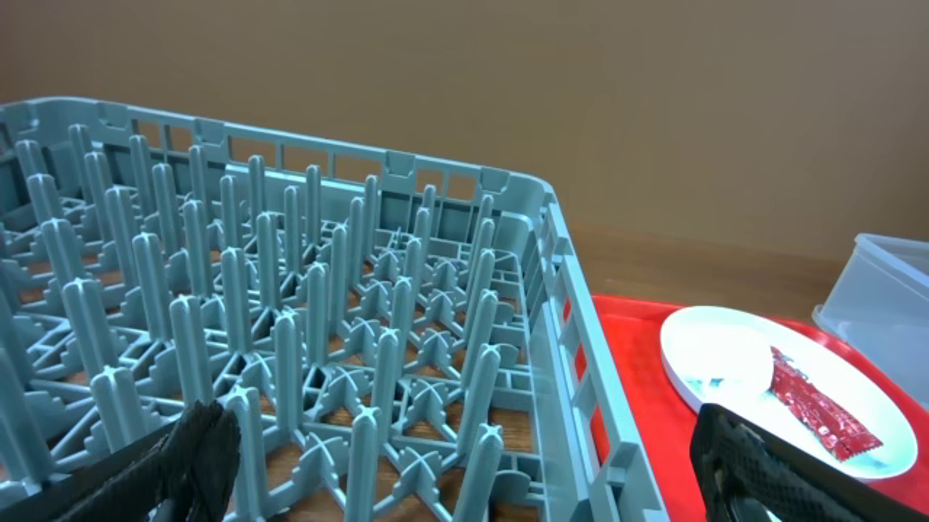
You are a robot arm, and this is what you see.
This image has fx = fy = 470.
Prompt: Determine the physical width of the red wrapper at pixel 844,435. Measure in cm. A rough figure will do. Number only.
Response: 3

